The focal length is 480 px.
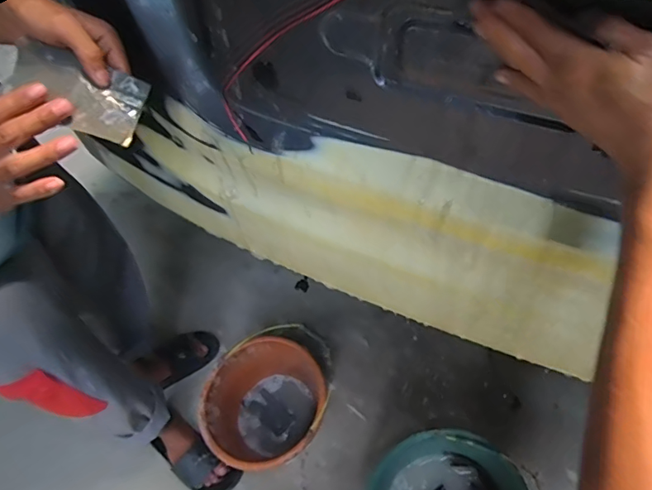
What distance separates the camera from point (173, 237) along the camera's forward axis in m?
1.53

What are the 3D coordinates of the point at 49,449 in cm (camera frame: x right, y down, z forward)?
(-64.7, 47.9, 116.3)

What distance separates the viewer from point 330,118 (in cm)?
46.4

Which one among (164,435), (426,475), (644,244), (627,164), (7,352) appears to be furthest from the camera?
(164,435)

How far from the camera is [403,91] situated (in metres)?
0.41

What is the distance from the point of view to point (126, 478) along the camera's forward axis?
1.17 m

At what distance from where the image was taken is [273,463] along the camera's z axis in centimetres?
99.3

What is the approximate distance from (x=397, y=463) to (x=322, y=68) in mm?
860

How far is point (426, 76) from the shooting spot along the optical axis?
39.7 cm

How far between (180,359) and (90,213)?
504 mm

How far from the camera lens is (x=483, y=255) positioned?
1.544 ft

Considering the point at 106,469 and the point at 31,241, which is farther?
the point at 106,469

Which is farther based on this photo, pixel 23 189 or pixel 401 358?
pixel 401 358

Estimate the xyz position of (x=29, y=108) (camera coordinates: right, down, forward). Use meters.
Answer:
(-0.249, -0.114, 0.418)

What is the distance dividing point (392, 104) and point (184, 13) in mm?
219

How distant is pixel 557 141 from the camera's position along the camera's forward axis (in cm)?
37.2

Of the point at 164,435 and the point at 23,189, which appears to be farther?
the point at 164,435

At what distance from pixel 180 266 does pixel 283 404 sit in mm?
545

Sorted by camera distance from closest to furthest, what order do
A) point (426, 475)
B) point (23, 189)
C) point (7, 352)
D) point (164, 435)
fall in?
point (23, 189) → point (7, 352) → point (426, 475) → point (164, 435)

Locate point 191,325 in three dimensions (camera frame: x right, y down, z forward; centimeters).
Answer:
(-37.8, 22.7, 138.1)

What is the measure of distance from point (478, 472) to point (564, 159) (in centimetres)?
86.1

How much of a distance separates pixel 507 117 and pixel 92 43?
36.0 centimetres

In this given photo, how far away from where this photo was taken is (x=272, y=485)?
1.16 m
